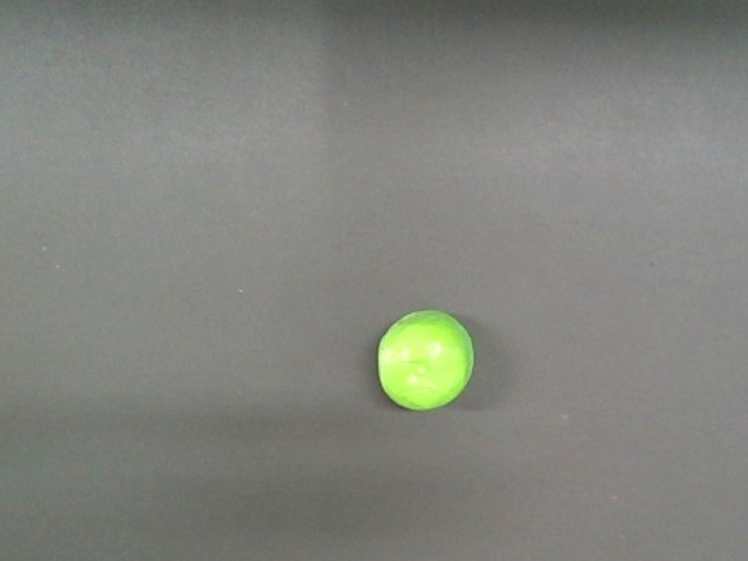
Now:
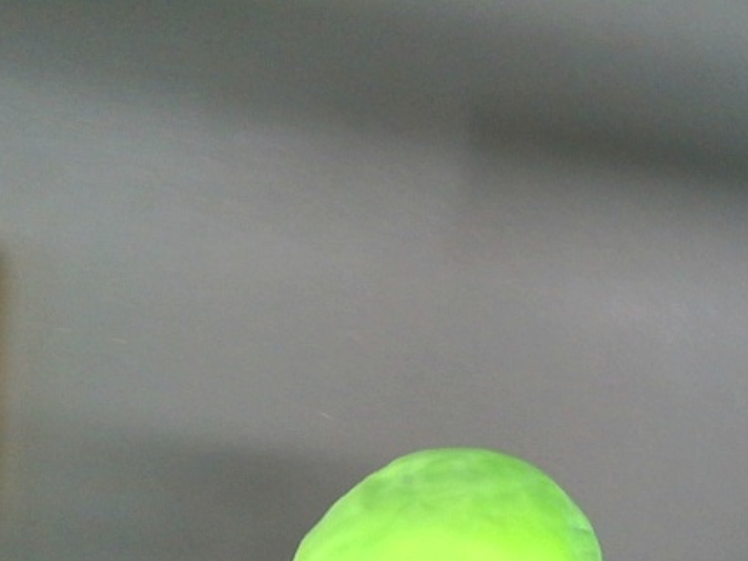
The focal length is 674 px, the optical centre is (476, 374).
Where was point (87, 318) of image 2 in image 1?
[9, 231]
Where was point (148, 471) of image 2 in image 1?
[93, 362]
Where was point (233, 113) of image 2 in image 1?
[99, 15]
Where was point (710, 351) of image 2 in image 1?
[577, 182]
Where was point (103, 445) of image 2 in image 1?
[48, 345]
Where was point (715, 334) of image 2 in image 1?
[579, 165]
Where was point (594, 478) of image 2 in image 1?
[487, 314]
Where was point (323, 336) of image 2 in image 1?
[223, 217]
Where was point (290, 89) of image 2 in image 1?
out of view
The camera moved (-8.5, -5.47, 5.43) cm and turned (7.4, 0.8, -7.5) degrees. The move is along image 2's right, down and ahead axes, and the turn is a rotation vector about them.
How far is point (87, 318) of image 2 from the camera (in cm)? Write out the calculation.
In image 1: (9, 231)
Lens distortion: small
Without the rotation = (9, 231) rotated by (-7.4, -0.8, 7.5) degrees = (23, 260)
Parallax in x = 23 - 87 = -64 px
Pixels from centre = 23 - 476 = -453 px
Depth = (focal length × move right - pixels from centre × move ahead) / parallax = (674 × (-8.5) - (-453) × 5.43) / (-64) = (-5729 - (-2459.79)) / (-64) = -3269.21 / (-64) = 51.1 cm
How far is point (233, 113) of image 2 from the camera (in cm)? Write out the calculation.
In image 1: (99, 15)
Lens distortion: small
Without the rotation = (99, 15) rotated by (-7.4, -0.8, 7.5) degrees = (152, 75)
Parallax in x = 152 - 233 = -81 px
Pixels from centre = 152 - 476 = -324 px
Depth = (focal length × move right - pixels from centre × move ahead) / parallax = (674 × (-8.5) - (-324) × 5.43) / (-81) = (-5729 - (-1759.32)) / (-81) = -3969.68 / (-81) = 49.0 cm
